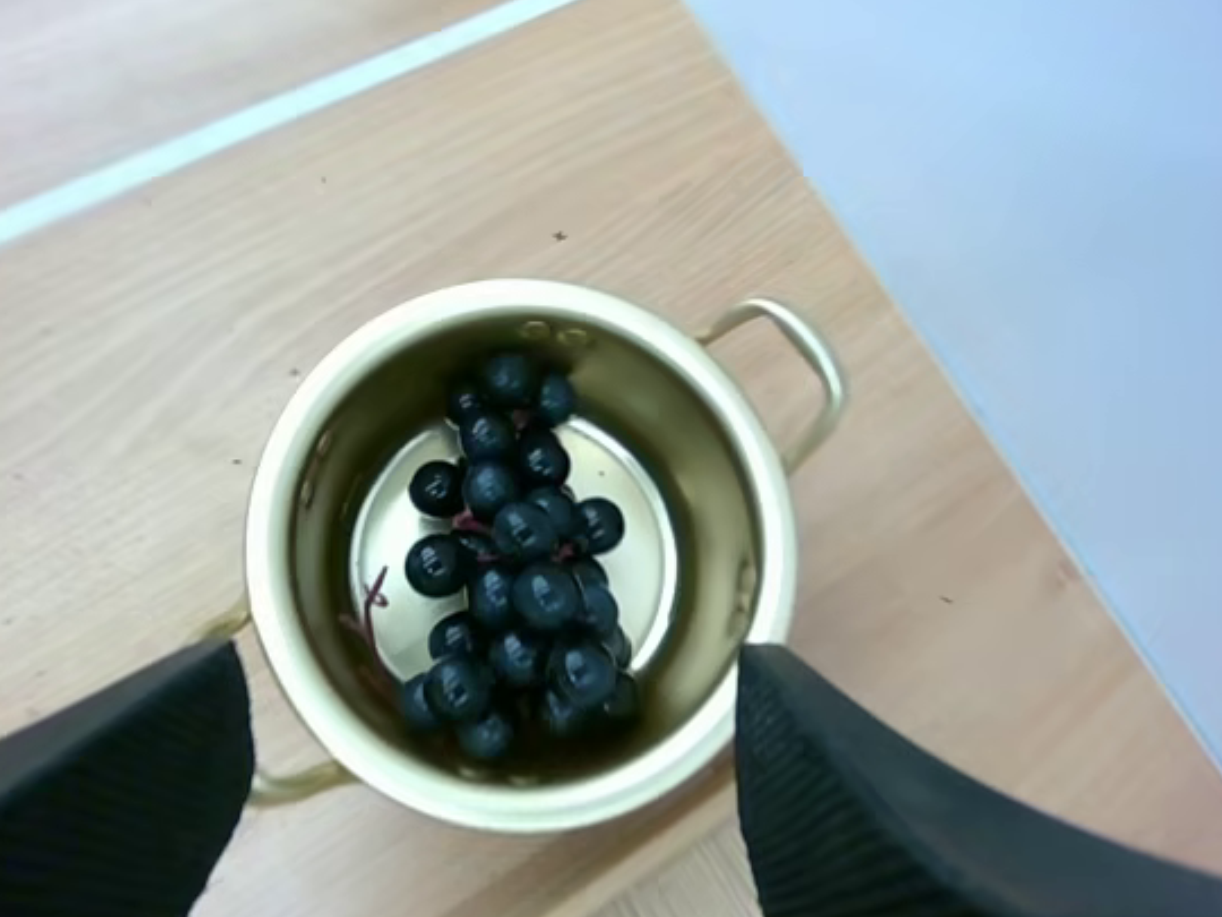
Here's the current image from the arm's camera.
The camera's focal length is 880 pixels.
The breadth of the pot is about 16.3 cm.
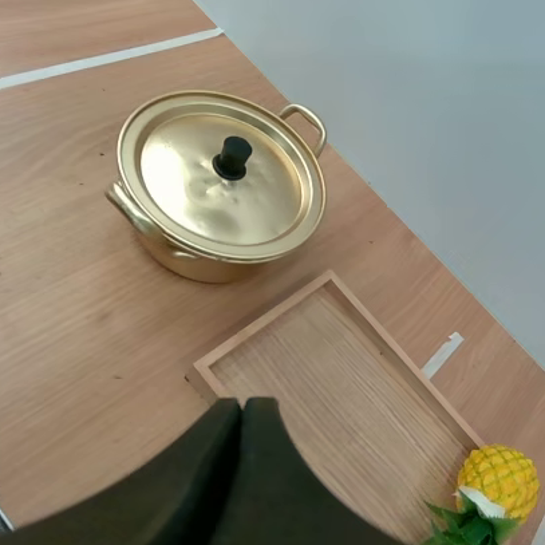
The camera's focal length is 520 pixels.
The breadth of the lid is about 16.9 cm.
